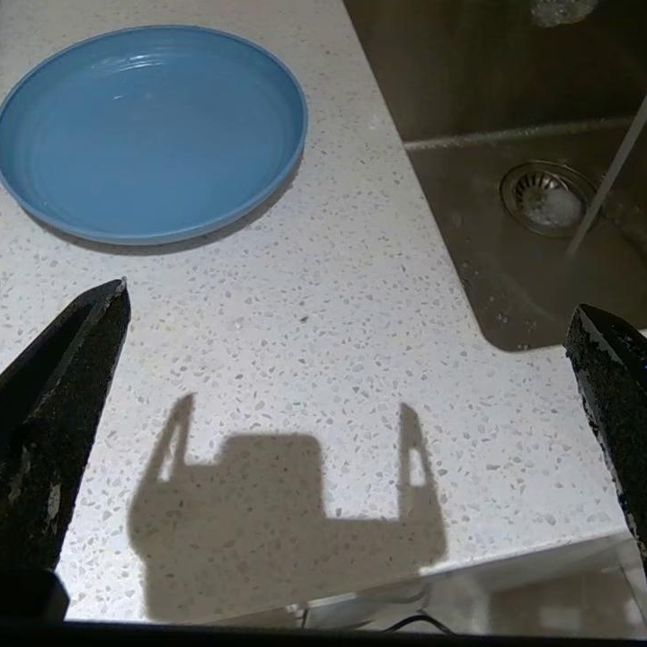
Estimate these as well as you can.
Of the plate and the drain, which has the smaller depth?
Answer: Pretty sure it's the plate.
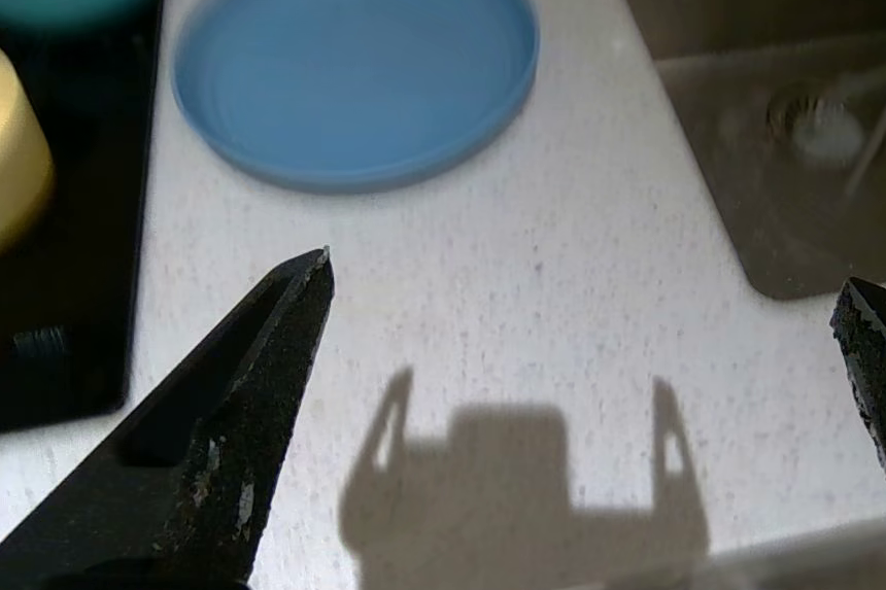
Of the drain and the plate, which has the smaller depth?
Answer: Pretty sure it's the plate.
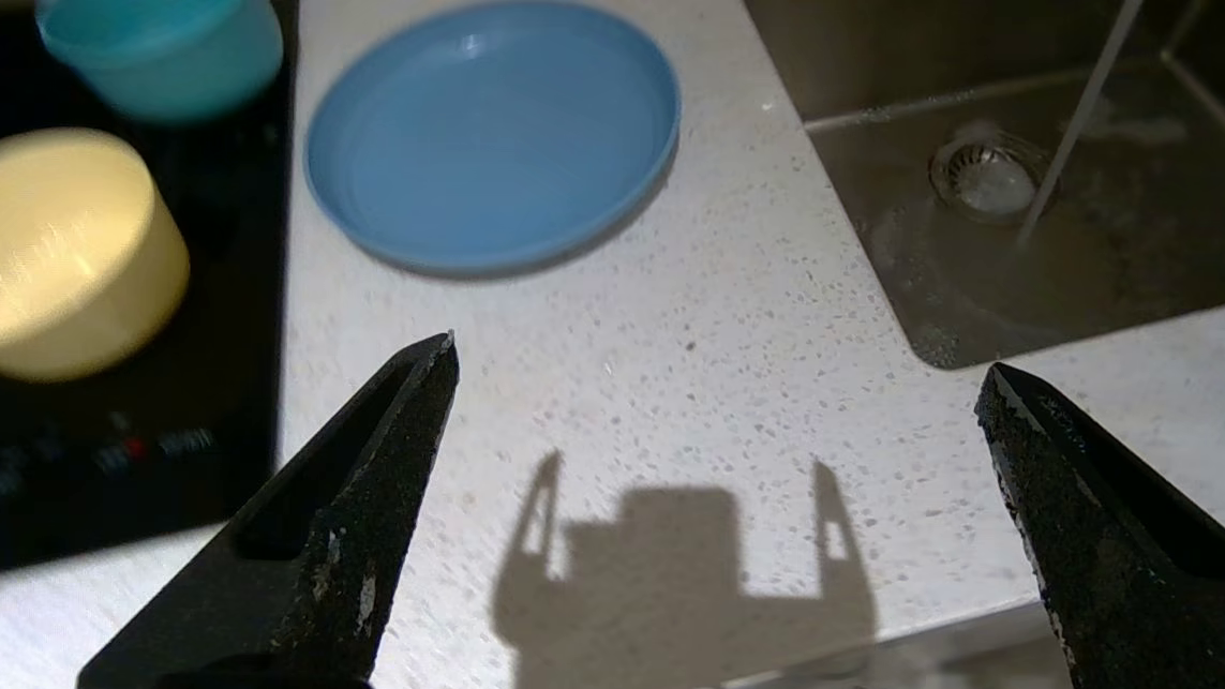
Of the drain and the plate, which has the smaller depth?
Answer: Pretty sure it's the plate.
